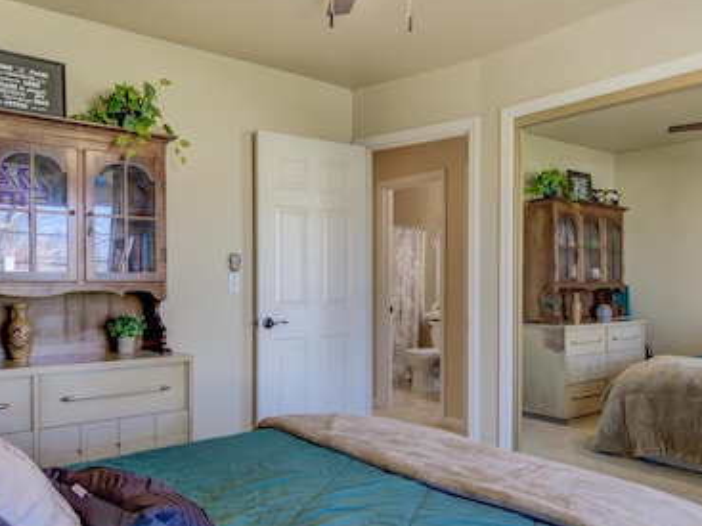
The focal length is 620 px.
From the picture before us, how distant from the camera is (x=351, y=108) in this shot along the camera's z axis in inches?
173

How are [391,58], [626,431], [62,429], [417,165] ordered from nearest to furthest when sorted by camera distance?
[62,429], [626,431], [391,58], [417,165]

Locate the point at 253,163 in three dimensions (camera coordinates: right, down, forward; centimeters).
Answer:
(-59, -60, 381)

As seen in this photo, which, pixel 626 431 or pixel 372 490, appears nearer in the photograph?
pixel 372 490

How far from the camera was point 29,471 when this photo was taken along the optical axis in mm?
1073

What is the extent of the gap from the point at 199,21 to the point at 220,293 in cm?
148

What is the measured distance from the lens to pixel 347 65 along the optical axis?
3880 mm

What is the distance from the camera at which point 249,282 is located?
3.78 metres

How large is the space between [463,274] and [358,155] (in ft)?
4.37

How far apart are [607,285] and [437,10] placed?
1626 mm

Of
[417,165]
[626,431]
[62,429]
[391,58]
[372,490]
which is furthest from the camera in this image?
[417,165]

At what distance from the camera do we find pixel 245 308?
12.4 ft

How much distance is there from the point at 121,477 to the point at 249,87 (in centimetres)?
300

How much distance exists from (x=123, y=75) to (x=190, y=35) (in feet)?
1.38

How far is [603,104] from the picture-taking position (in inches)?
122

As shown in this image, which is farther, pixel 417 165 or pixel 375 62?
pixel 417 165

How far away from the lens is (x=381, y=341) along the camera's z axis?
18.2 feet

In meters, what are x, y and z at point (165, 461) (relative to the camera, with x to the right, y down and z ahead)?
(-0.55, 0.59, 1.82)

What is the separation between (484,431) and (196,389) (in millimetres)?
1683

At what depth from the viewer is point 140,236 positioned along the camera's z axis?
318 cm

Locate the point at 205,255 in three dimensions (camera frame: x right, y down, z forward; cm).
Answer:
(-85, -4, 363)

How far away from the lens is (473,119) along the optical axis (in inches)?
145
